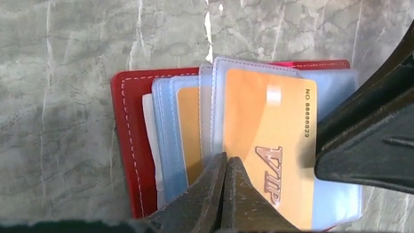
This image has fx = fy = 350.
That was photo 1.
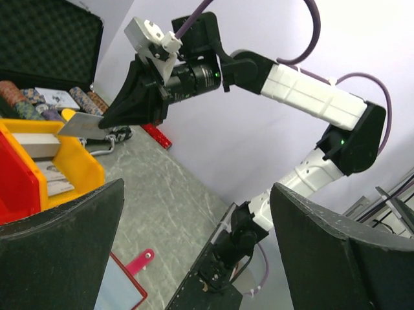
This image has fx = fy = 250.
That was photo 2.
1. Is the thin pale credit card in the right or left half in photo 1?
right
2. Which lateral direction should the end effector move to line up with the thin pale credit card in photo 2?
left
